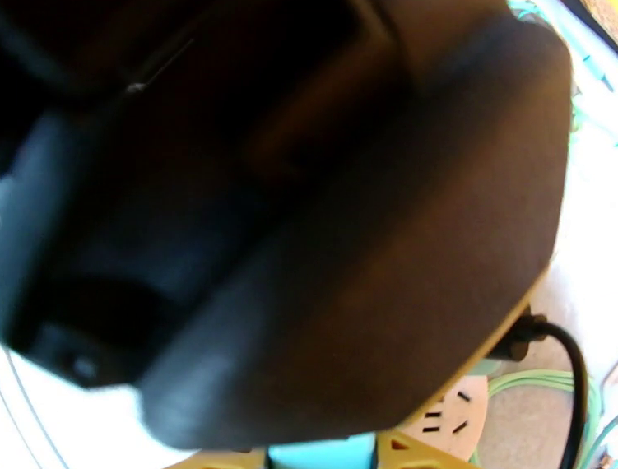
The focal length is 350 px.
Depth reading at the spot at 539,389?
A) 9.2 centimetres
B) 15.1 centimetres
B

Checking: how far is the green plug near 323,461 from my camera right now?
A) 6.7 centimetres
B) 9.7 centimetres
A

The spot at 416,451 — depth?
A) 11.3 centimetres
B) 6.8 centimetres
B

How far does the spot at 581,155 lie from the point of view of this shot?
A) 37.7 centimetres
B) 79.8 centimetres
C) 8.4 centimetres
D) 17.8 centimetres
D

How much distance lies between the green plug near 323,461 and the spot at 363,449, point to point? Measure in cm.
1.0 centimetres

